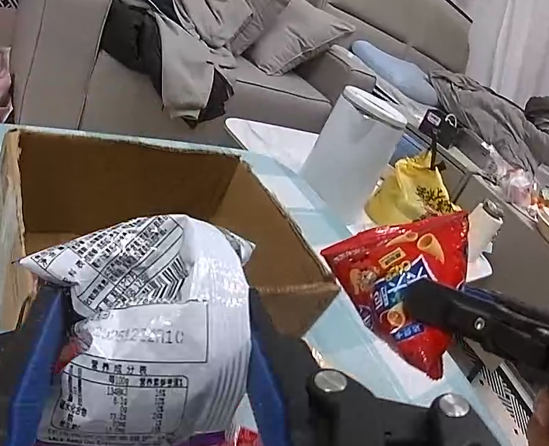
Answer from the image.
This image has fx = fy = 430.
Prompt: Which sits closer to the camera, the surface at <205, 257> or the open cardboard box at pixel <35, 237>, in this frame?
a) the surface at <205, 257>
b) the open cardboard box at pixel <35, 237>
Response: a

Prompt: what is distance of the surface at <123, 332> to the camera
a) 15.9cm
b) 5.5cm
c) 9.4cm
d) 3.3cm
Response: c

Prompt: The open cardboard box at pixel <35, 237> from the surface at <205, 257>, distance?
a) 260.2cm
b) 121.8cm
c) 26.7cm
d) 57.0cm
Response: c

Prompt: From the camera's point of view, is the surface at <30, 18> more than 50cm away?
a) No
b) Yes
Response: b

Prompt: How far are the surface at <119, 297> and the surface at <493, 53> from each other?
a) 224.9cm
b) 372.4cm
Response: b

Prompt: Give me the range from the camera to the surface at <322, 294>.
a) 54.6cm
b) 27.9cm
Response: b

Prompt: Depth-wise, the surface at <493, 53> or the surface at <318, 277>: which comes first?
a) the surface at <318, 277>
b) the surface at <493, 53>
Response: a

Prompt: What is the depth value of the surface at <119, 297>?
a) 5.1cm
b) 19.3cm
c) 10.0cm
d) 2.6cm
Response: c

